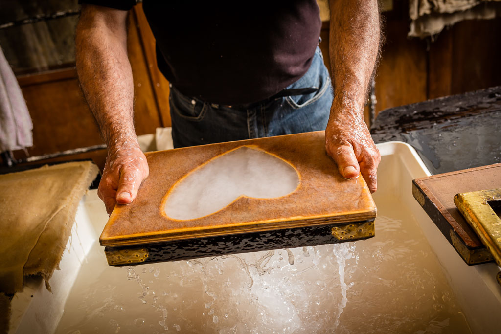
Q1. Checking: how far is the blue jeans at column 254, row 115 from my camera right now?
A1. approximately 100 cm

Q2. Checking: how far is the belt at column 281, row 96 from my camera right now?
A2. approximately 99 cm

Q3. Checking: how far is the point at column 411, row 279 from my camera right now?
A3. approximately 83 cm

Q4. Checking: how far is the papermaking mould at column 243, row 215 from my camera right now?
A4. approximately 70 cm

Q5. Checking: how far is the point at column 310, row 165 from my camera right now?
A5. approximately 79 cm

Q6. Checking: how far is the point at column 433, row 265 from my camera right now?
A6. approximately 83 cm

